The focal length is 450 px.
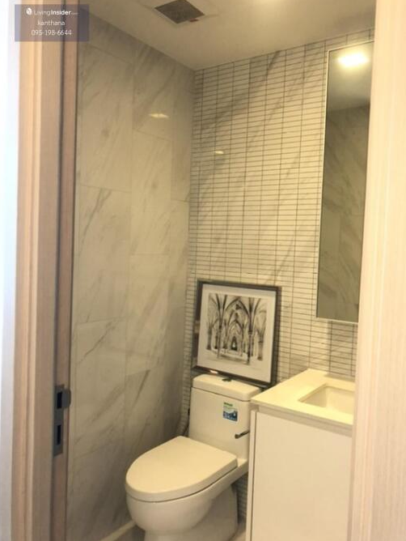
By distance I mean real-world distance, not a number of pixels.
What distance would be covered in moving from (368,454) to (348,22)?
1877mm

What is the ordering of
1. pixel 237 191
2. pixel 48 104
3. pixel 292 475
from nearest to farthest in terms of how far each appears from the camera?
pixel 48 104, pixel 292 475, pixel 237 191

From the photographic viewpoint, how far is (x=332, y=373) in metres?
2.07

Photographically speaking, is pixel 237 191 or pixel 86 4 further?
pixel 237 191

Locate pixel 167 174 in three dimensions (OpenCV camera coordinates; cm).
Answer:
(-19, -51, 237)

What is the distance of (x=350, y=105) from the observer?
76.4 inches

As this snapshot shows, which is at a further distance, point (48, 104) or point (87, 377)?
point (87, 377)

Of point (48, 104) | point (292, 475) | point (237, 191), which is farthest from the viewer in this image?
point (237, 191)

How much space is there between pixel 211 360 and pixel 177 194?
3.05 ft

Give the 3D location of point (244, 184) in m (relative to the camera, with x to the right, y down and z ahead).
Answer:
(0.22, -0.45, 2.34)

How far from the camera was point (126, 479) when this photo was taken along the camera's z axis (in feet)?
6.19

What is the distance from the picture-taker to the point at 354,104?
76.0 inches

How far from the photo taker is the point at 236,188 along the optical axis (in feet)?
7.78

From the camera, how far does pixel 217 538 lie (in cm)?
213

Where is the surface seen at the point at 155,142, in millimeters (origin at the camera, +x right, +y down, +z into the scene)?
(-243, -654, 2282)

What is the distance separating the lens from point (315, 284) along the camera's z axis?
2.11 meters

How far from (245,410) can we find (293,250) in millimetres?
803

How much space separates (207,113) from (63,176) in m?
1.70

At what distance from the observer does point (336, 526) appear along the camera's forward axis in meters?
1.57

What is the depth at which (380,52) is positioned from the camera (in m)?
0.63

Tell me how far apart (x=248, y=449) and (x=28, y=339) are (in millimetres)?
1528

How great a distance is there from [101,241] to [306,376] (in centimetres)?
112

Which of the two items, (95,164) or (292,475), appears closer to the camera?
(292,475)
